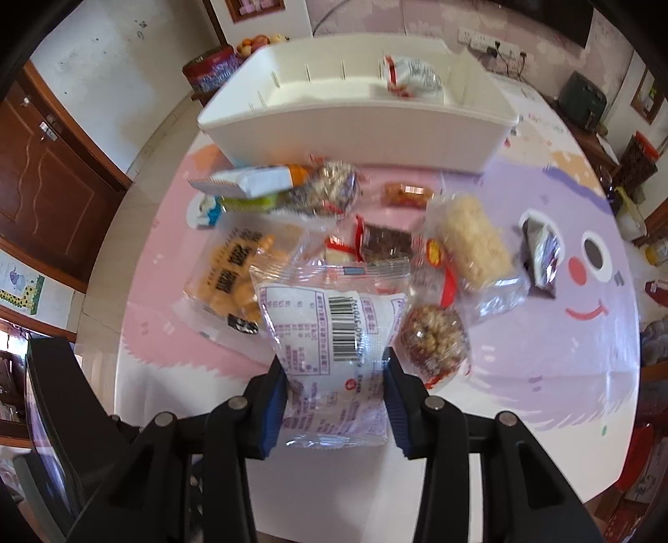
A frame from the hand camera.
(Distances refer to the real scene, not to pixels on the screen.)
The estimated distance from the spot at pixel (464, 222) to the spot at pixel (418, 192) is 6.2cm.
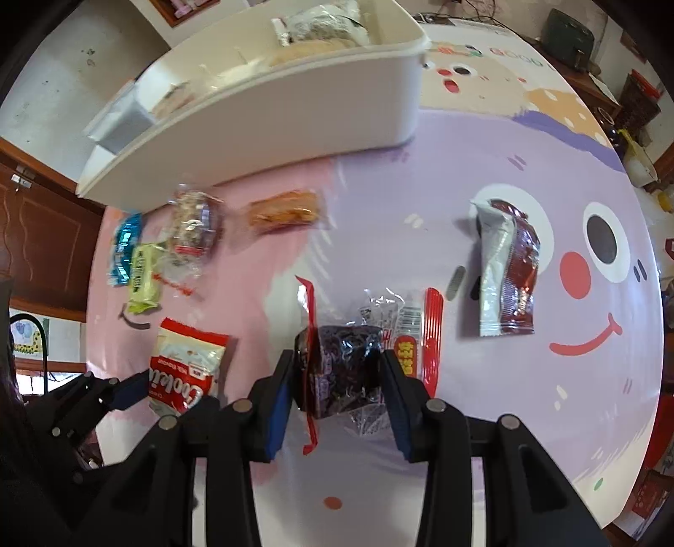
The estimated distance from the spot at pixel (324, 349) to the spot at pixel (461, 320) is 8.0cm.
